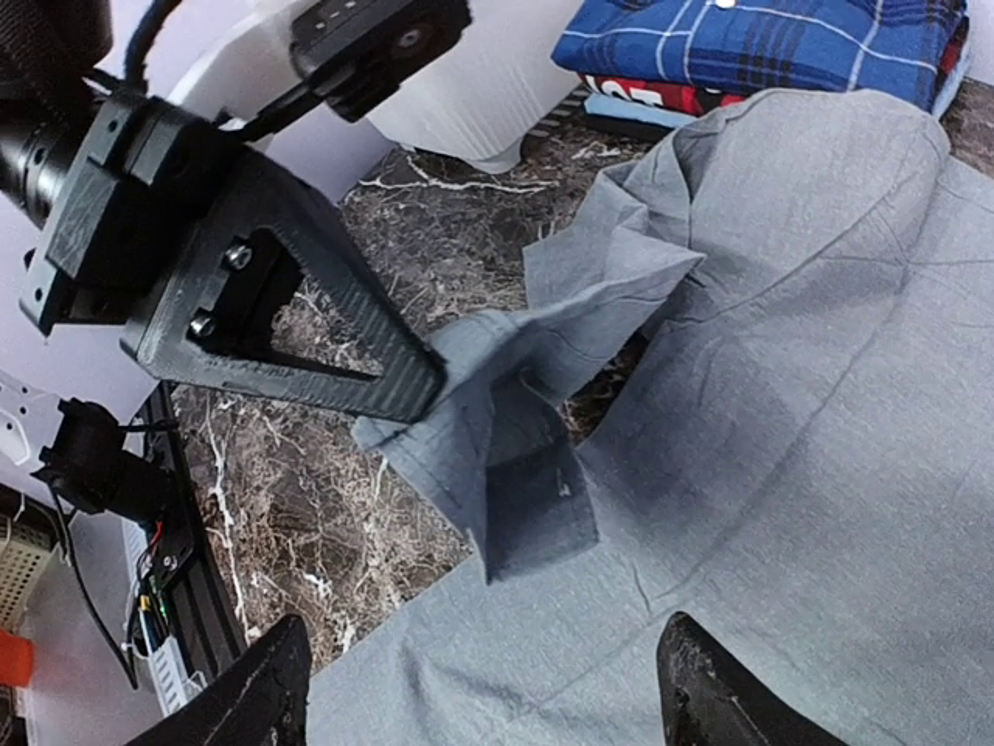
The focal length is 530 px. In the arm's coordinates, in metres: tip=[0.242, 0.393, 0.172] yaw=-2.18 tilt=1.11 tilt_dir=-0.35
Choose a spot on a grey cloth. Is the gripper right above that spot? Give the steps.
Grey cloth: at (788, 467)
Spot straight below the gripper: (644, 664)
Error right in the picture ≈ 0.082 m
Error up in the picture ≈ 0.080 m
Picture right, in the arm's axes = (cos(yaw), sin(yaw)) = (cos(-2.18), sin(-2.18)) = (-0.572, -0.820)
Picture up, in the arm's axes = (-sin(yaw), cos(yaw)) = (0.820, -0.572)
Move = error right × picture right + error up × picture up = 0.082 × (-0.572, -0.820) + 0.080 × (0.820, -0.572) = (0.019, -0.113) m
Target = tip + move = (0.242, 0.393) + (0.019, -0.113) = (0.261, 0.280) m
Length of the move = √(0.019² + (-0.113)²) = 0.115 m
Lined up (within 0.02 m)? 0.115 ≥ 0.02, so no
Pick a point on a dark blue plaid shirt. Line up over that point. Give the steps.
Dark blue plaid shirt: at (757, 45)
Spot straight below the gripper: (644, 664)
Error right in the picture ≈ 0.148 m
Error up in the picture ≈ 0.286 m
Picture right, in the arm's axes = (cos(yaw), sin(yaw)) = (cos(-2.18), sin(-2.18)) = (-0.572, -0.820)
Picture up, in the arm's axes = (-sin(yaw), cos(yaw)) = (0.820, -0.572)
Move = error right × picture right + error up × picture up = 0.148 × (-0.572, -0.820) + 0.286 × (0.820, -0.572) = (0.150, -0.285) m
Target = tip + move = (0.242, 0.393) + (0.150, -0.285) = (0.392, 0.108) m
Length of the move = √(0.150² + (-0.285)²) = 0.322 m
Lined up before the move (within 0.02 m)? 0.322 ≥ 0.02, so no
